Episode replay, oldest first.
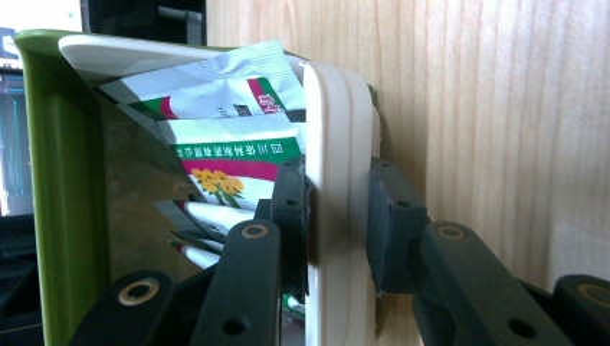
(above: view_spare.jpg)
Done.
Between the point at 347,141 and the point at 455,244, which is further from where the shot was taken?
point at 347,141
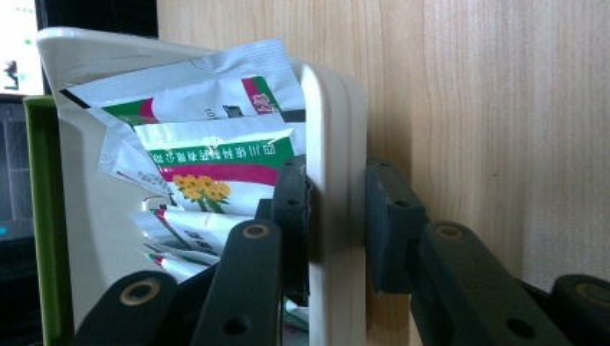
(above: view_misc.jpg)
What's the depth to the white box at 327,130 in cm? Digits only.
7.9
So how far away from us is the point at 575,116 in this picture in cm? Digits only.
8.2
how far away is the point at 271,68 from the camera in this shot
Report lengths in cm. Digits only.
7.8
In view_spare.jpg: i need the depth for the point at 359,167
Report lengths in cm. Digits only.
8.9
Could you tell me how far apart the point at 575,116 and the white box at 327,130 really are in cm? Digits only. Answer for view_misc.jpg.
6.7
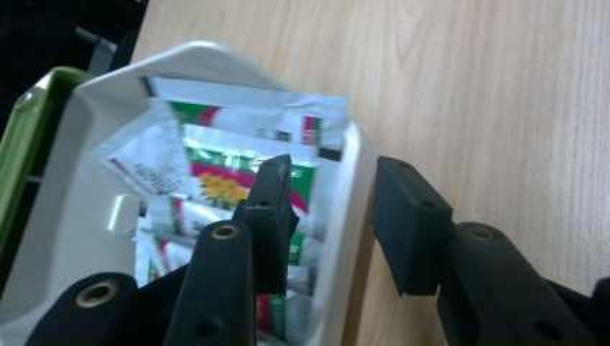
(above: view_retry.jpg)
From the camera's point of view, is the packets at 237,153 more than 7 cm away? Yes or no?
yes
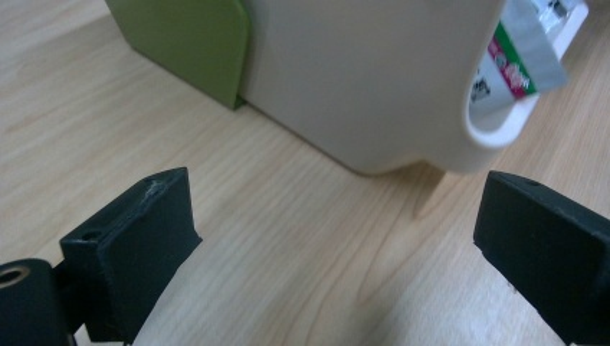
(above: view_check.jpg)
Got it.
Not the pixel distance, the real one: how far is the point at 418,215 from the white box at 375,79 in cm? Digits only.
7.2
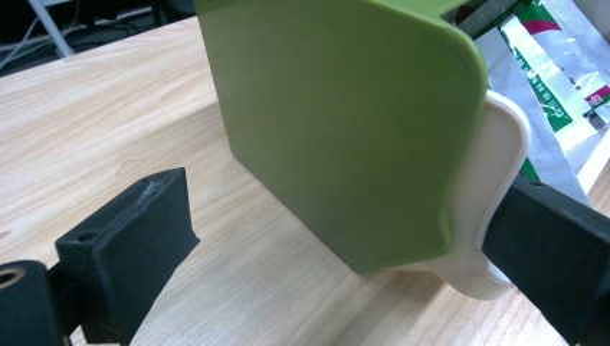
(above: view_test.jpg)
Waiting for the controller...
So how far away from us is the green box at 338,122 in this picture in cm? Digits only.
10.9
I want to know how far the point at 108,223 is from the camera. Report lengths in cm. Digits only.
6.4
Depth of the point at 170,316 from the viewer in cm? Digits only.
15.0
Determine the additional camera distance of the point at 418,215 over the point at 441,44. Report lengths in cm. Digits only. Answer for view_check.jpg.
6.2
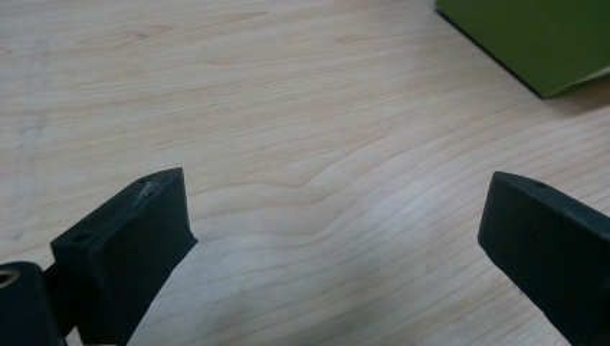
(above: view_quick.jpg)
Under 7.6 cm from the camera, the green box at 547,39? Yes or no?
no
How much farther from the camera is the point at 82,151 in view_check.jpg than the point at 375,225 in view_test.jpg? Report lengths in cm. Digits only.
5.6
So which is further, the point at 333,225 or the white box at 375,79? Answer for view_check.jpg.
point at 333,225
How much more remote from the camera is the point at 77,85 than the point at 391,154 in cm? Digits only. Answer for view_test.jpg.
18.2
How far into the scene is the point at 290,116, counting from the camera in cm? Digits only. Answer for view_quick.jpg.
17.9
